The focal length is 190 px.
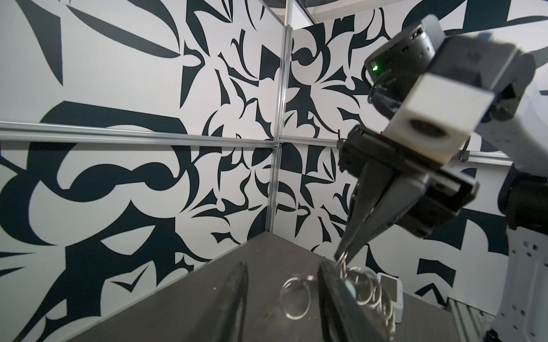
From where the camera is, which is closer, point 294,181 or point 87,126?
point 87,126

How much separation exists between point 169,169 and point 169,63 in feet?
0.91

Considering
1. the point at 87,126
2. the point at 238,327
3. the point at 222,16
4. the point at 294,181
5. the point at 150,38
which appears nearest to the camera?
the point at 238,327

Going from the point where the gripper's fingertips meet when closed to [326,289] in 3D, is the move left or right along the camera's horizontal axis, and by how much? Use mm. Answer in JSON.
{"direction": "right", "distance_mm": 19}

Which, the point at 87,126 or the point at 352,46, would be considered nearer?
the point at 87,126

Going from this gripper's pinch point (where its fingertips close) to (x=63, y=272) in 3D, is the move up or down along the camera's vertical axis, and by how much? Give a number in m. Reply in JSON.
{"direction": "down", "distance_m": 0.167}

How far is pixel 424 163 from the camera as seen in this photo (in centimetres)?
15.7

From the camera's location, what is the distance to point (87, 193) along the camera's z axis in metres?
0.42

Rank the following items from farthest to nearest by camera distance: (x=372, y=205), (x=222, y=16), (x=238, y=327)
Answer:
(x=222, y=16)
(x=372, y=205)
(x=238, y=327)

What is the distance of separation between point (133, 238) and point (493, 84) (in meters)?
0.68

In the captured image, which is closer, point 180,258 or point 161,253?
point 161,253

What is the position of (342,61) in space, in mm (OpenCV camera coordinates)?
(253, -397, 796)

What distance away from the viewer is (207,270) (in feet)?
2.13

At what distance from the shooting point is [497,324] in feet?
1.12

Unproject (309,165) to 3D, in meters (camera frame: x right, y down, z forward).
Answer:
(0.135, 0.007, 0.895)

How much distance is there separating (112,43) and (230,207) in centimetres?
58.2

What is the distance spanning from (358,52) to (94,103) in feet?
2.76

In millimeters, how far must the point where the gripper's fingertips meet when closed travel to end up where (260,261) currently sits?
695

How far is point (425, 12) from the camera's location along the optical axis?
0.64 meters

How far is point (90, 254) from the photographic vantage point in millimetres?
442

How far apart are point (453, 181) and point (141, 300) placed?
0.73 metres

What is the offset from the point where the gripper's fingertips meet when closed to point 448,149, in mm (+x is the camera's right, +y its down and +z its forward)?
(99, -58, 18)

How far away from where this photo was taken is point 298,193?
3.062 feet

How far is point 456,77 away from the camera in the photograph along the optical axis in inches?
3.49

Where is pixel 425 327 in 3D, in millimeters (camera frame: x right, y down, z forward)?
(387, 414, 513)

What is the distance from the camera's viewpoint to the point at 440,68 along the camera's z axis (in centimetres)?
9.2

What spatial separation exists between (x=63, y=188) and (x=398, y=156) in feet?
1.96
